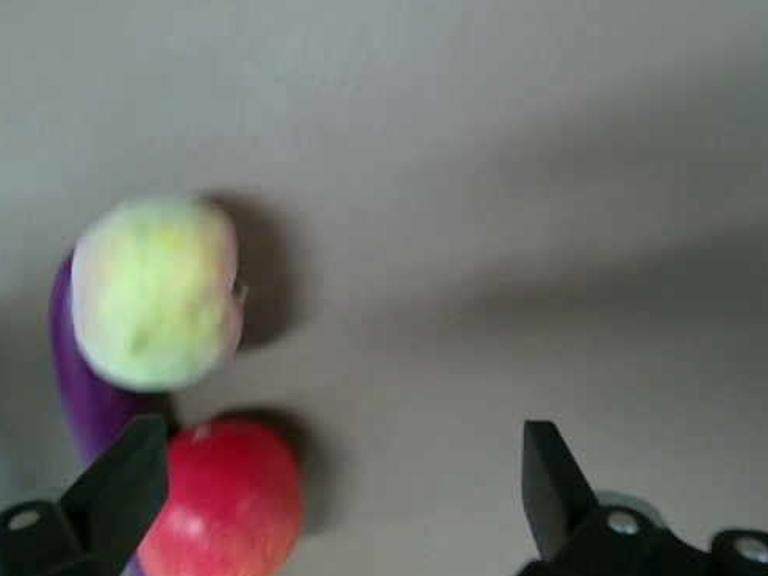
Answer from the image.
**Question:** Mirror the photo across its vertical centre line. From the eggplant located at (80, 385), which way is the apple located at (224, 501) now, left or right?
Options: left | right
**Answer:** left

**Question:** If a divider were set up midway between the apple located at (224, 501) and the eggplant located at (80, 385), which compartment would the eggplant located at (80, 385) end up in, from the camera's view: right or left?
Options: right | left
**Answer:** left

